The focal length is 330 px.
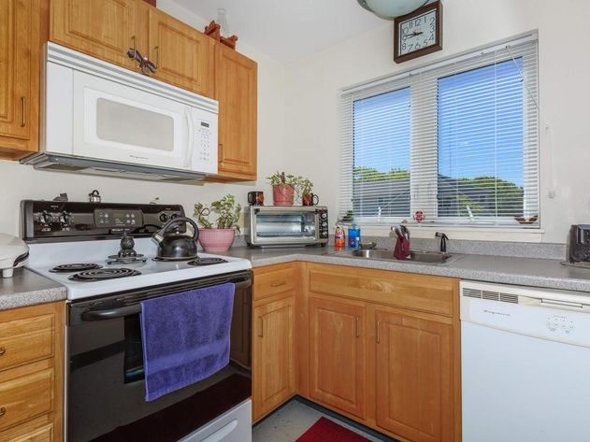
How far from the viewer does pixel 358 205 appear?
2611mm

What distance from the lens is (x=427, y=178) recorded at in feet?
7.46

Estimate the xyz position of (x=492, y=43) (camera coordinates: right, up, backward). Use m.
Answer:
(1.19, 1.07, -1.99)

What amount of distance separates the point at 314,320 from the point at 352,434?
0.64 m

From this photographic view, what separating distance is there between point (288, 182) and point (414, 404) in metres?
1.82

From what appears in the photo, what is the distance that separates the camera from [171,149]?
171 cm

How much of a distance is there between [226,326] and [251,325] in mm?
236

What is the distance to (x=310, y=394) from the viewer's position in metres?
1.97

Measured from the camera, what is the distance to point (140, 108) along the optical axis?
1.58m

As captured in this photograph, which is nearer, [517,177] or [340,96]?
[517,177]

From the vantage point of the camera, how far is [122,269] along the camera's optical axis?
1326mm

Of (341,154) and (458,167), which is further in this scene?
(341,154)

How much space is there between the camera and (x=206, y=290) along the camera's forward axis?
4.45ft

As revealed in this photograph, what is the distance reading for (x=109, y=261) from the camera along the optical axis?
5.08 feet

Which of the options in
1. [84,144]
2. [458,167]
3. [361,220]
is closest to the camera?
[84,144]

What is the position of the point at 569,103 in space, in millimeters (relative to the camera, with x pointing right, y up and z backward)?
(1447, 621, -1748)

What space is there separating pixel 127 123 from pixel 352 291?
1.43 meters

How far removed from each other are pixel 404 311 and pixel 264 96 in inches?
82.3

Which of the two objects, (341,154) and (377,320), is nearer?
(377,320)

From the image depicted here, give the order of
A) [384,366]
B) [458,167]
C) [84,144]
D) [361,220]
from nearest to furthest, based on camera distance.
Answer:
[84,144], [384,366], [458,167], [361,220]

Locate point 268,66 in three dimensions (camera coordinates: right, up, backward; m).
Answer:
(-0.23, 1.35, -2.85)

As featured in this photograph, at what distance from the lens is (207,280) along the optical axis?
4.63ft

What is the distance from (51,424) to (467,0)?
9.56 feet
